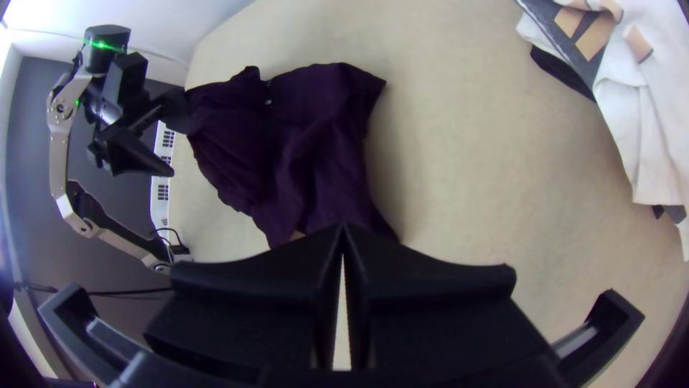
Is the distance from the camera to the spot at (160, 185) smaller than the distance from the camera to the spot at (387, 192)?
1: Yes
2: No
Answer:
2
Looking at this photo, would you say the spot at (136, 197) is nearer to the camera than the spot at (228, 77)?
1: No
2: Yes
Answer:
1
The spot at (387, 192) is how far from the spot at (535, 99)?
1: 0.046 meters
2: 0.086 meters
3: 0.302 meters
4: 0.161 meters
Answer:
4
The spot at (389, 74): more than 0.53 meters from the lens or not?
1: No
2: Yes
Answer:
1
